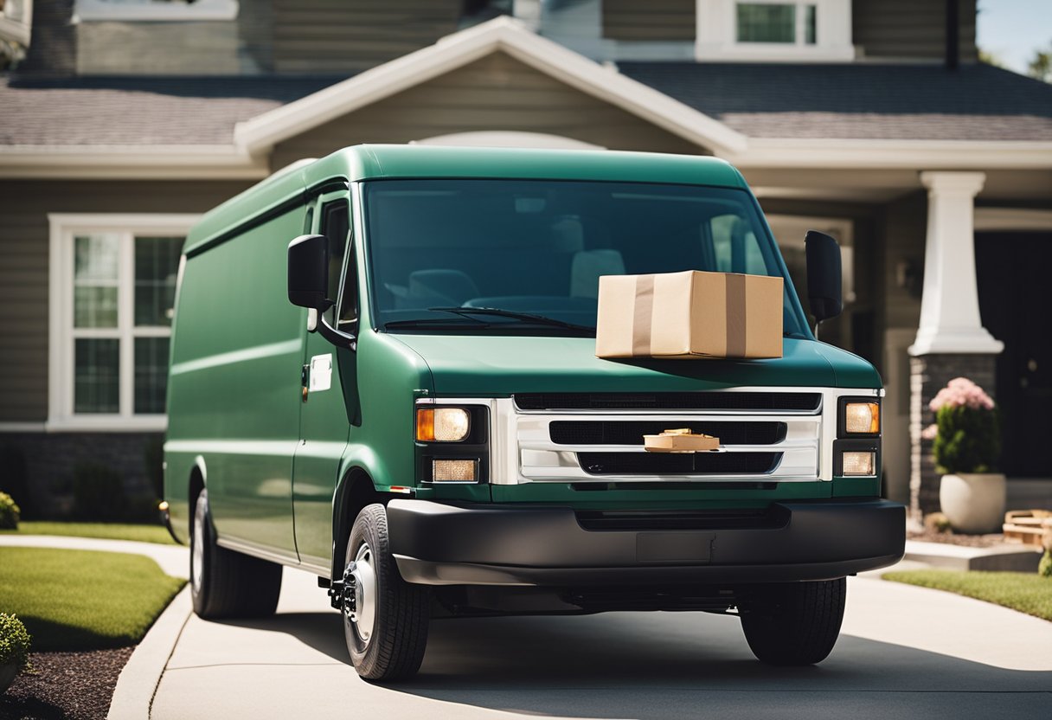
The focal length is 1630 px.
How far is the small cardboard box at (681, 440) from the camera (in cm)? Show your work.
Opposite edges: (643, 440), (719, 440)
Physical span: about 32.0 cm
Apparent span = 719 - 643 = 76 px
Distance from the camera = focal length * physical span / apparent span = 1630 * 32.0 / 76 = 686.3 cm
